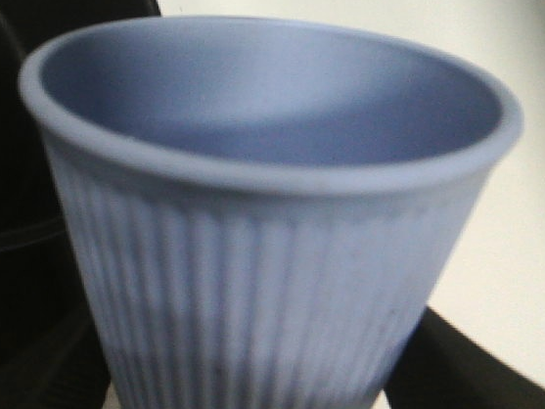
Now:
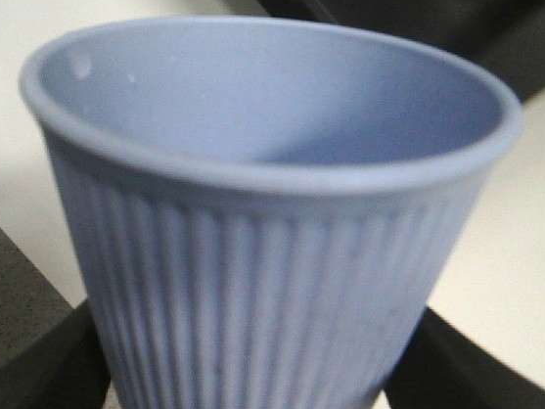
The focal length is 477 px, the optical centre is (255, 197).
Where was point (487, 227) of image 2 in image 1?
out of view
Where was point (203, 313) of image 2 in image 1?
moved
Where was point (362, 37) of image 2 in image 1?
moved
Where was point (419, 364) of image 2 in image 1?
on the gripper
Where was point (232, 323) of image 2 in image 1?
moved
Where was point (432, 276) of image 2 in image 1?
on the gripper
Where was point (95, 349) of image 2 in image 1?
on the gripper
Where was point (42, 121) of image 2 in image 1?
on the gripper
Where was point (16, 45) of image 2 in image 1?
out of view
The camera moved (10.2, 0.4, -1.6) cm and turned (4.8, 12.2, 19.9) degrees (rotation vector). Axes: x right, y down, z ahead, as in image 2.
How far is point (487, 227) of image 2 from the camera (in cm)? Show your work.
In image 1: out of view, so can't triangulate
Depth ≈ 35.5 cm
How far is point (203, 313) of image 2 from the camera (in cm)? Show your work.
In image 1: it moved, so can't triangulate
Depth ≈ 6.5 cm
